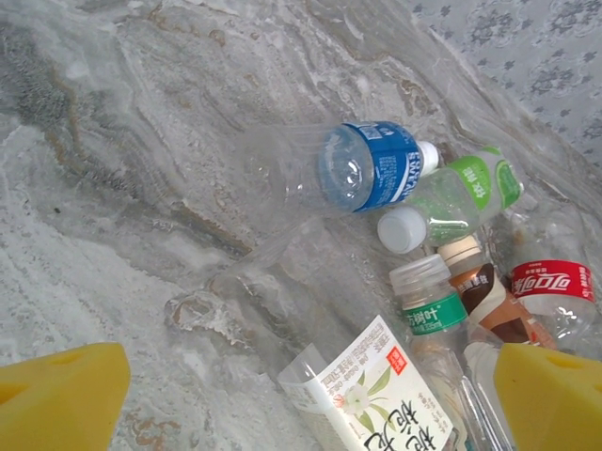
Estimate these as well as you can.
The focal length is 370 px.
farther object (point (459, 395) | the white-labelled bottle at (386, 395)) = point (459, 395)
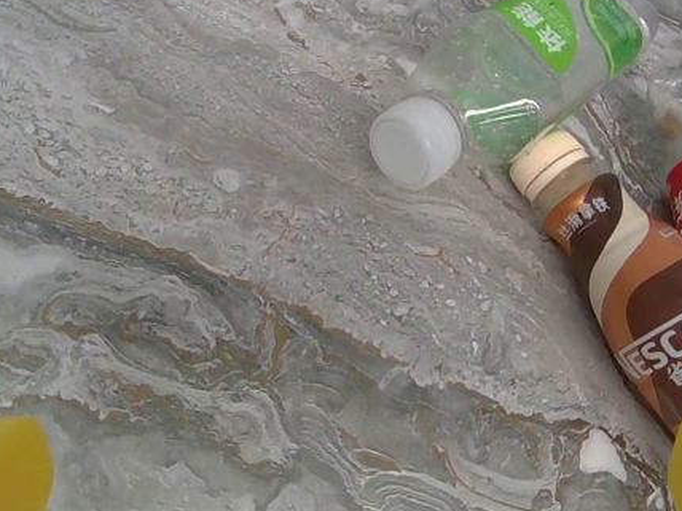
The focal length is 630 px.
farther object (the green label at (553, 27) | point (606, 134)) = point (606, 134)
